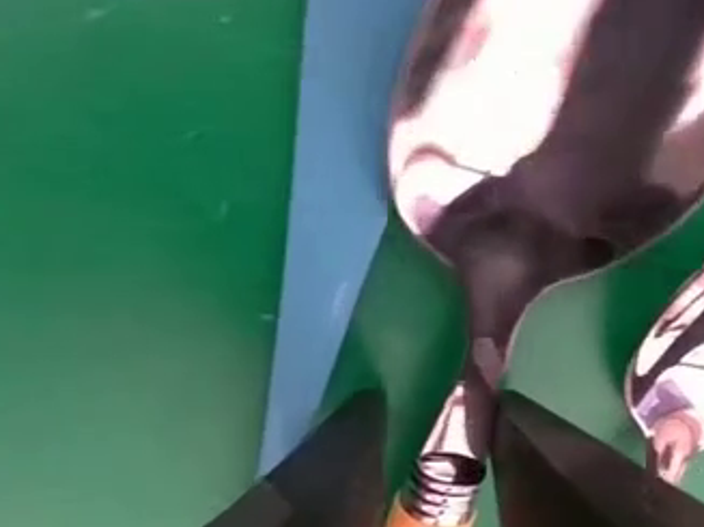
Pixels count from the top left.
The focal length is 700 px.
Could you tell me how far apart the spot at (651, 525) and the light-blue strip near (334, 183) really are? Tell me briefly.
About 5.2 cm, straight-line.
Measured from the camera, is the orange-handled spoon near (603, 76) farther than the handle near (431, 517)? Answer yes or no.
no
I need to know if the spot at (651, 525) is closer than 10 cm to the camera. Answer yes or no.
yes
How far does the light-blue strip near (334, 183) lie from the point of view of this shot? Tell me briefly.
Approximately 8.8 cm.
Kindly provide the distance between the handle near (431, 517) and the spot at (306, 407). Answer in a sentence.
It comes to 2.4 cm.
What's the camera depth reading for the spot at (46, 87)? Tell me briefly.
About 8.4 cm.
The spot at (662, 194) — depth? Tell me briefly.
Roughly 8.2 cm from the viewpoint.
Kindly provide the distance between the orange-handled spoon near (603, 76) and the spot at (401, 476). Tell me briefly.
Straight line: 6.5 cm.
